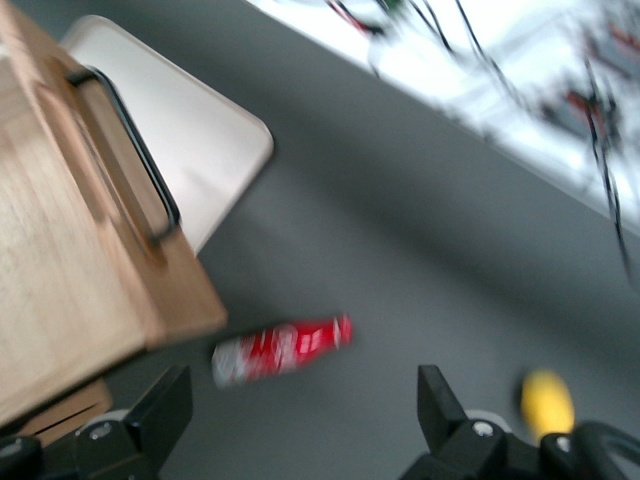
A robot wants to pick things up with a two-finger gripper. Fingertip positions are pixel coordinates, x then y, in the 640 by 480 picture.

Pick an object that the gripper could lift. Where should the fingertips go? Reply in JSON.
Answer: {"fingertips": [[281, 320], [292, 372]]}

